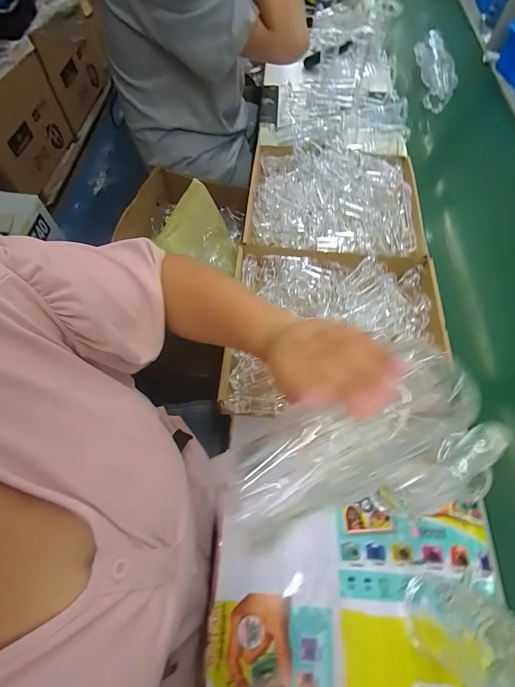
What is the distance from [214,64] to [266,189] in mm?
317

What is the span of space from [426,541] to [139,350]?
0.413 meters

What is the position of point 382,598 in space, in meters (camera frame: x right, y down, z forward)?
(0.143, 0.291, 0.387)

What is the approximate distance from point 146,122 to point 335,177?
0.536 metres

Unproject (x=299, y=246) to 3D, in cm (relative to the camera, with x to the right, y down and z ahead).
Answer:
(7.0, -16.1, 55.9)

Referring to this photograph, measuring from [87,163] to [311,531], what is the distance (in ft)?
7.054

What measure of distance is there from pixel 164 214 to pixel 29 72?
1.195 meters

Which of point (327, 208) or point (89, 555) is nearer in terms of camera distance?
point (89, 555)

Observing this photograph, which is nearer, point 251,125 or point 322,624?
point 322,624

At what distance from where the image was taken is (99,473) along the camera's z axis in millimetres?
260

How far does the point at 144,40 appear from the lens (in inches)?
27.87

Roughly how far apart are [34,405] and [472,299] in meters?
1.637

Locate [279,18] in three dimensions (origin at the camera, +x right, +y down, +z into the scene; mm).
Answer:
(52, -757, 788)

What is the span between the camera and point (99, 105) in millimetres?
1885

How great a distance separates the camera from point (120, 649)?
0.240 m

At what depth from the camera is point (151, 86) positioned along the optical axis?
784 millimetres

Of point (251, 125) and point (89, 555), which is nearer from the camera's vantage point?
point (89, 555)

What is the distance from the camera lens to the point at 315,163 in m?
0.636

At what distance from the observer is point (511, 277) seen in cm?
130.2

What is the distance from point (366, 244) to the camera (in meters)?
0.566

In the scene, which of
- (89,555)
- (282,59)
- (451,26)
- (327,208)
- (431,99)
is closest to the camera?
(89,555)

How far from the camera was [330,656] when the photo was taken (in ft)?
1.201

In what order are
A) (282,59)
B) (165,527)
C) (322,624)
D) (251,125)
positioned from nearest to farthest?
(165,527), (322,624), (282,59), (251,125)
